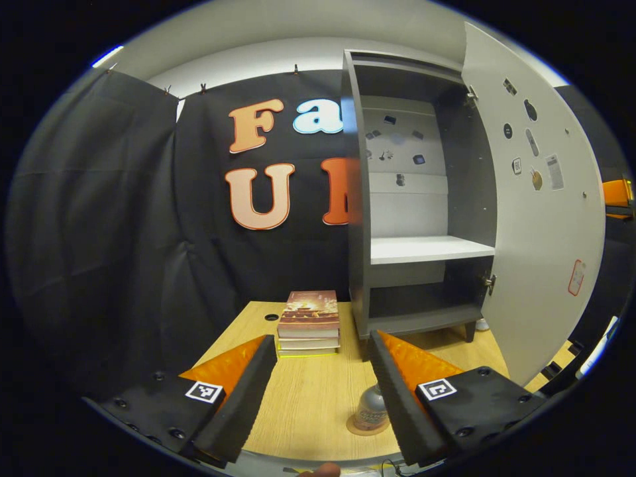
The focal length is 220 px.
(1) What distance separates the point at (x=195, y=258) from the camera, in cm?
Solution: 84.6 centimetres
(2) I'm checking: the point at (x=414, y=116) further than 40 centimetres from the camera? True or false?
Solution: True
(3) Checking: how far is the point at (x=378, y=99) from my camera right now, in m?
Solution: 0.614 metres
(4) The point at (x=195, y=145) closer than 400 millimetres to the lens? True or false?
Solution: False
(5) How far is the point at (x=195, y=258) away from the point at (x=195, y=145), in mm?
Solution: 626 millimetres
